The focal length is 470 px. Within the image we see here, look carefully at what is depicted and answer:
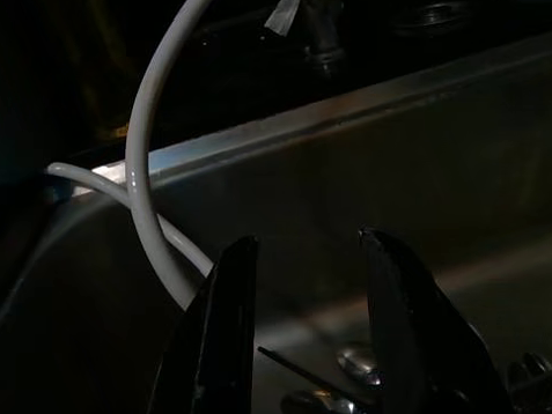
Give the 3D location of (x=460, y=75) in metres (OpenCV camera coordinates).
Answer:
(0.155, -0.111, 0.390)

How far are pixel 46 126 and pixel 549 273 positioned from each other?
468mm

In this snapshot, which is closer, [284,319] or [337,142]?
[337,142]

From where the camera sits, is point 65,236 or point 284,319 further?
point 284,319

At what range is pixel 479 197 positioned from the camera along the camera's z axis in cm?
43.3

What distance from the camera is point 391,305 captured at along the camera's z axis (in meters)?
0.087

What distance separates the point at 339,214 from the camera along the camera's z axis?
0.421 metres

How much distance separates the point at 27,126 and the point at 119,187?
0.086 m

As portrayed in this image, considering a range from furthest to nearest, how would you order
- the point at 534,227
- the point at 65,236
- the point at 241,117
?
the point at 534,227
the point at 241,117
the point at 65,236

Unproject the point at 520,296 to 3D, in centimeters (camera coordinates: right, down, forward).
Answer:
(22.5, 8.2, 43.7)

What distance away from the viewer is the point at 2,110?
0.343 meters

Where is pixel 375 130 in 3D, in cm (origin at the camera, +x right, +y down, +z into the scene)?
(8.3, -6.5, 39.1)

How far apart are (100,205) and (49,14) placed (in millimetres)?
152

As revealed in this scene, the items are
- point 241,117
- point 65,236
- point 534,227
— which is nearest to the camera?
point 65,236

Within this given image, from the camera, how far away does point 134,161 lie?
23.5cm

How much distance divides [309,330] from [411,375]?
40.0cm

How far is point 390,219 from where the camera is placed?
1.414ft

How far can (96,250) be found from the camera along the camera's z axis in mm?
363

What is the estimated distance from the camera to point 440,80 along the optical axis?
15.35 inches

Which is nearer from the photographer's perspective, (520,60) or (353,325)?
(520,60)

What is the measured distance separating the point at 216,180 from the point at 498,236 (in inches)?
10.95

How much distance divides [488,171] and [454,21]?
0.141 meters

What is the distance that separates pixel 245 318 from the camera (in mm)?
81
